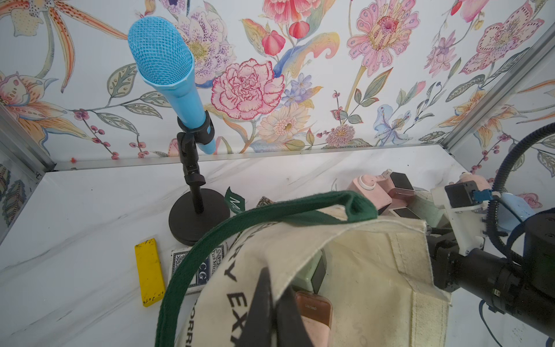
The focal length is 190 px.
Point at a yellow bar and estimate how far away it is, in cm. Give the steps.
Pixel: (151, 278)
Edge pixels: (145, 241), (155, 302)
Apparent size = √((155 − 145)² + (302 − 241)²) = 62 px
True size ≈ 9.1 cm
Depth = focal length × true size / apparent size = 190 × 9.1 / 62 = 27.9 cm
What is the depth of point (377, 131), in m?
0.60
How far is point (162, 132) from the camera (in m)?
0.44
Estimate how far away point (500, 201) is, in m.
0.24
